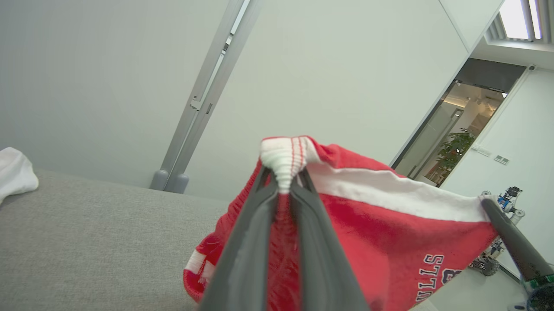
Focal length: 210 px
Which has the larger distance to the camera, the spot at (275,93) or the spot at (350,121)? the spot at (350,121)
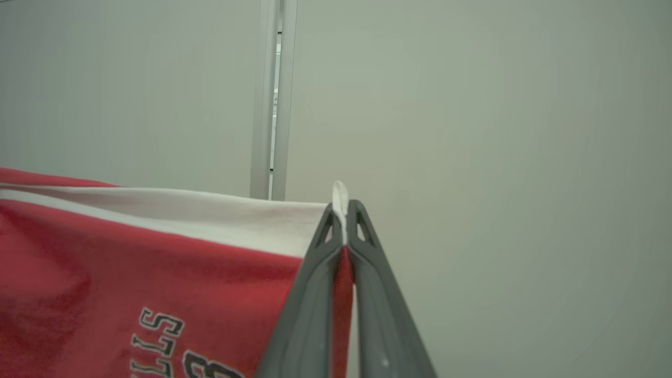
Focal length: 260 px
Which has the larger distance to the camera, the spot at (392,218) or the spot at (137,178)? the spot at (137,178)
